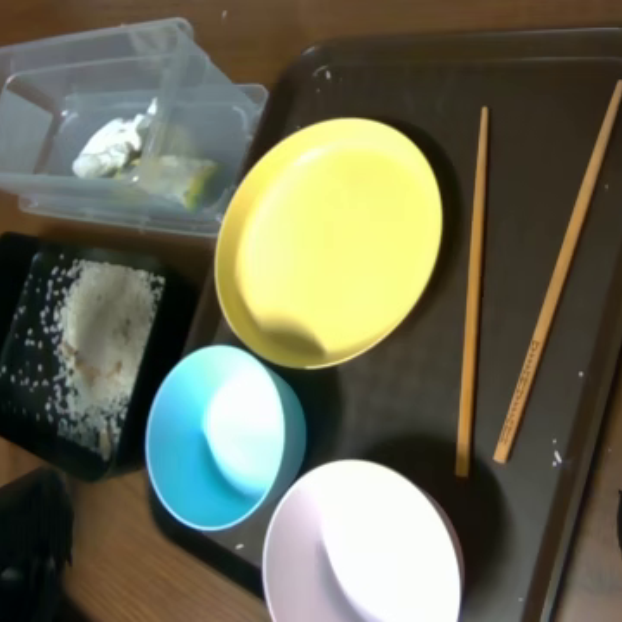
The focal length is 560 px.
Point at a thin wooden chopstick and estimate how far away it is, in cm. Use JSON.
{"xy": [567, 253], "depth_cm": 32.4}
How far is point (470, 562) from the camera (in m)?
0.315
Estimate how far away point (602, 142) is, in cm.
32.8
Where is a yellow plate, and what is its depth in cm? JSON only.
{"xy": [332, 222], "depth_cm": 41.3}
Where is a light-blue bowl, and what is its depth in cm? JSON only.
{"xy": [225, 425], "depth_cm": 41.9}
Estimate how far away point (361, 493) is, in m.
0.327
